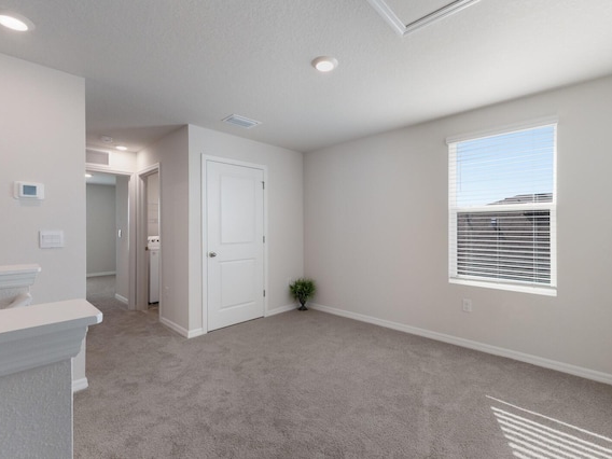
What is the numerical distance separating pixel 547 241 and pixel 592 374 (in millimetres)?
1102

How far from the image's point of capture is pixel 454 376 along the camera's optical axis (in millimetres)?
2535

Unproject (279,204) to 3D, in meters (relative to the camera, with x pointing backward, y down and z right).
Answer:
(-4.59, -0.37, -0.38)

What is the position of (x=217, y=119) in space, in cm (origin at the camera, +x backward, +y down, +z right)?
(-340, -119, -95)

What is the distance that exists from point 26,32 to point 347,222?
342cm

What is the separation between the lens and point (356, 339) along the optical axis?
3.40m

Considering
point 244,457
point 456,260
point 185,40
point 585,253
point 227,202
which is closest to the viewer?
point 244,457

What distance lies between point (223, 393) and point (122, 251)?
159 inches

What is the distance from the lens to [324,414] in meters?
2.06

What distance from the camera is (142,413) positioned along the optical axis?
7.01 feet

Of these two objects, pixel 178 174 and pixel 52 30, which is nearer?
pixel 52 30

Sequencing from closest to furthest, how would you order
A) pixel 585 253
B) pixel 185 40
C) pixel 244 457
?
pixel 244 457, pixel 185 40, pixel 585 253

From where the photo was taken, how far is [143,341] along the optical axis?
3.49 metres

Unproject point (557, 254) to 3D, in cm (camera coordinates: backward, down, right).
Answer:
(-259, 22, 216)

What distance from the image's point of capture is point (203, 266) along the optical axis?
3717 millimetres

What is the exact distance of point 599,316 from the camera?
2.39 meters

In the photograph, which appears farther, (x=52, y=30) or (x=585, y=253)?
(x=585, y=253)

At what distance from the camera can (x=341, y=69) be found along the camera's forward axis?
91.8 inches

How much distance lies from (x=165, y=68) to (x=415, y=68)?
1862mm

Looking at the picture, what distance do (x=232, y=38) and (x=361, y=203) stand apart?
2.58 m

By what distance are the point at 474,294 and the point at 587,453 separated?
1511 millimetres

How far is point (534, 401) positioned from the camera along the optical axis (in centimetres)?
216
